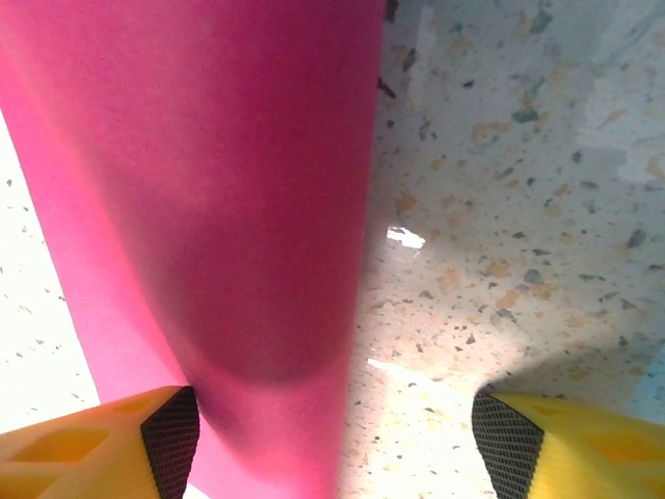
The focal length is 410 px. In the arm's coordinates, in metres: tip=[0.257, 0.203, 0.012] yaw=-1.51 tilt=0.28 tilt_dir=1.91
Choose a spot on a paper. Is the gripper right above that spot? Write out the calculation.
Paper: pixel (209, 208)
Going straight down, the gripper lands at: (340, 404)
Offset right in the image ≈ -0.018 m
Offset up in the image ≈ 0.051 m
Image right, in the arm's axes = (cos(yaw), sin(yaw)) = (cos(-1.51), sin(-1.51)) = (0.061, -0.998)
Image up, in the arm's axes = (-sin(yaw), cos(yaw)) = (0.998, 0.061)
Move = offset right × image right + offset up × image up = -0.018 × (0.061, -0.998) + 0.051 × (0.998, 0.061) = (0.050, 0.021) m
New position = tip + move = (0.257, 0.203) + (0.050, 0.021) = (0.307, 0.224) m
Distance to move = √(0.050² + 0.021²) = 0.054 m
Lined up (within 0.02 m)? 0.054 ≥ 0.02, so no
